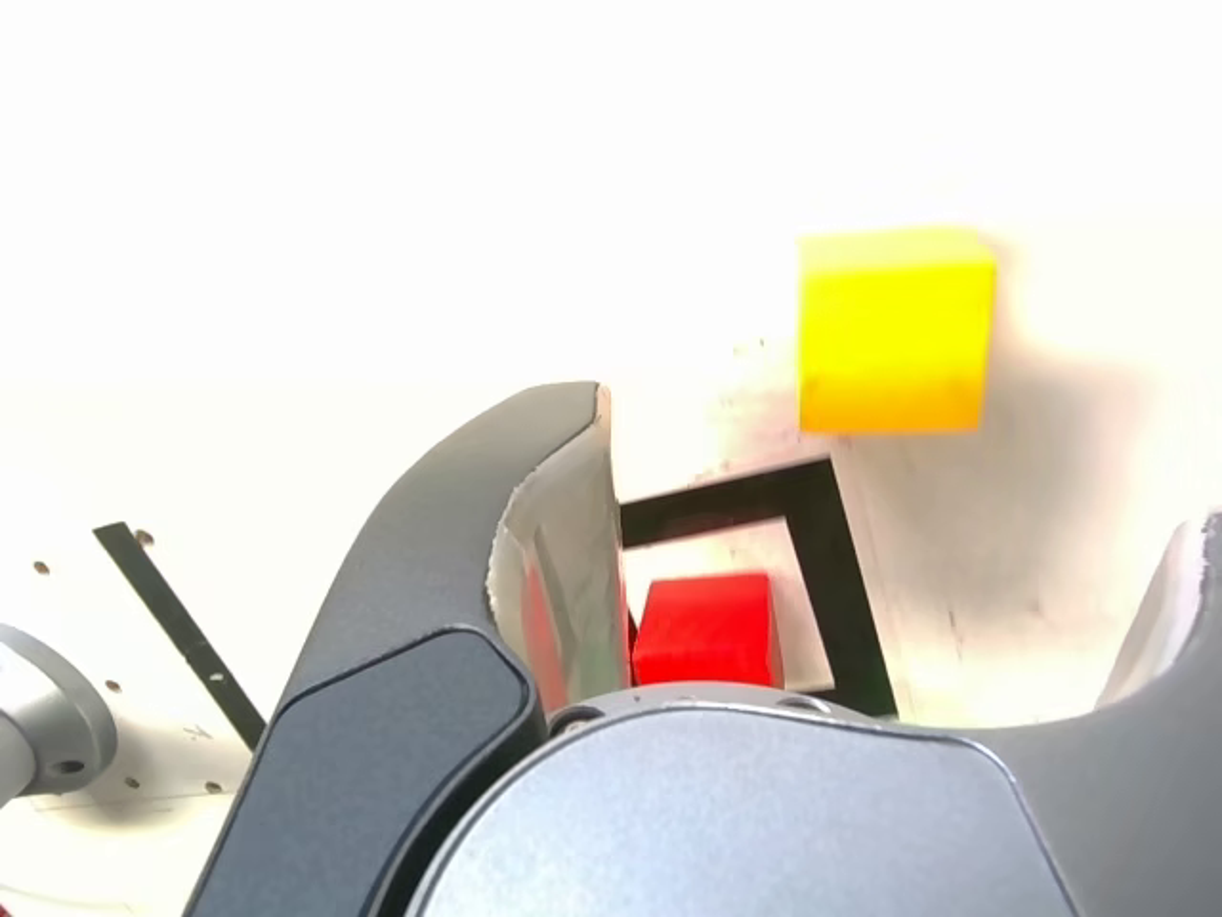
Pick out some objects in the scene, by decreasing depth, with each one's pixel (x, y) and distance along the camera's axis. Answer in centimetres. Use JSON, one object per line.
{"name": "black strip", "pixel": [130, 558], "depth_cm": 30.7}
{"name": "black strip", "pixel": [808, 497], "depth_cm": 23.2}
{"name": "red cube", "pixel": [716, 627], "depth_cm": 22.6}
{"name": "yellow cube", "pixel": [894, 325], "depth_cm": 16.6}

